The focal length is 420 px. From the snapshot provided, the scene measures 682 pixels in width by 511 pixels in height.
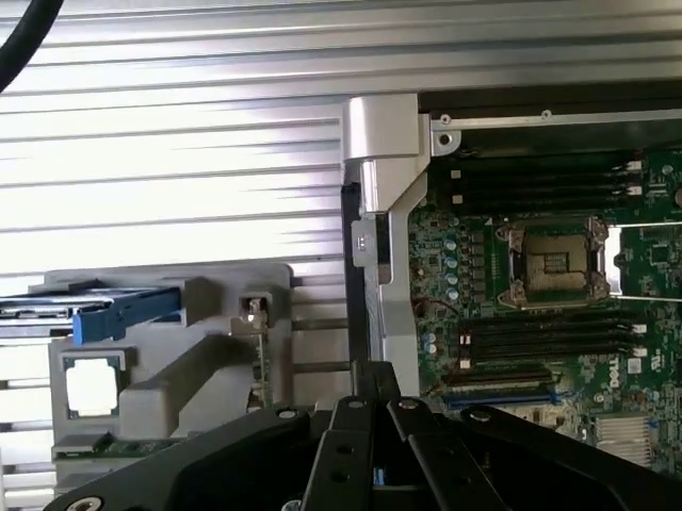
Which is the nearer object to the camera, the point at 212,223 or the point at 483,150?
the point at 483,150

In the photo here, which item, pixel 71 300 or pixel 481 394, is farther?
pixel 481 394

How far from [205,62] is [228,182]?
0.107 m

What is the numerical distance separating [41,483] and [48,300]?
24.6cm

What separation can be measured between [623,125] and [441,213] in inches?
6.18

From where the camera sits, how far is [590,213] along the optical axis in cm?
35.3

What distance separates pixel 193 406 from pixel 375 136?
0.299m

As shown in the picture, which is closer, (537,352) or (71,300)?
(71,300)

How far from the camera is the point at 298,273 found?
37.8cm

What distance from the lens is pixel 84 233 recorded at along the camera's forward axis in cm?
37.4

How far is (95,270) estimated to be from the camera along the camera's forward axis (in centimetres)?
37.4

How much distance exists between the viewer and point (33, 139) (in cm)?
37.0

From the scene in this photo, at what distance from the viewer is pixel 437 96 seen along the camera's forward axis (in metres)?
0.200

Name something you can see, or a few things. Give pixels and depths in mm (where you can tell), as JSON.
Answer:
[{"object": "gpu", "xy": [259, 356]}, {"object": "grey holder", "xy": [175, 367], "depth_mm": 276}]

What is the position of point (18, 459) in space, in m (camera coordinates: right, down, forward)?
(-0.297, 0.184, 0.383)

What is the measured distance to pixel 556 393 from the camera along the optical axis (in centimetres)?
36.2

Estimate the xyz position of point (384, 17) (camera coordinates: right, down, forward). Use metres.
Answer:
(0.038, -0.212, 0.362)

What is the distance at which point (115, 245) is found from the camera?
0.375 m
